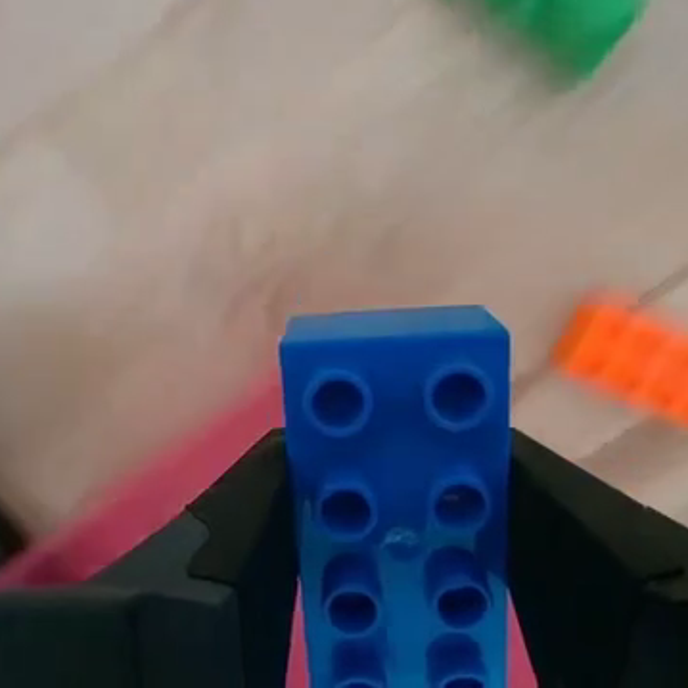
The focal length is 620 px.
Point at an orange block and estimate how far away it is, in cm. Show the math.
Position in the image: (623, 351)
Edge pixels: (630, 402), (668, 326)
Size in pixels = sqrt((668 - 630)**2 + (402 - 326)**2) = 85 px
Physical size ~ 3.5 cm
Distance = focal length * physical size / size in pixels = 620 * 3.5 / 85 = 25.5 cm
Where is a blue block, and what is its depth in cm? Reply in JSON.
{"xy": [397, 372], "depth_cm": 8.1}
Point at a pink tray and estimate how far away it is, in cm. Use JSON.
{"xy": [160, 489], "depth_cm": 27.2}
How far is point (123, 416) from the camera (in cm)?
26.6
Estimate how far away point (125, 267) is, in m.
0.25
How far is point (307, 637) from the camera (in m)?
0.09
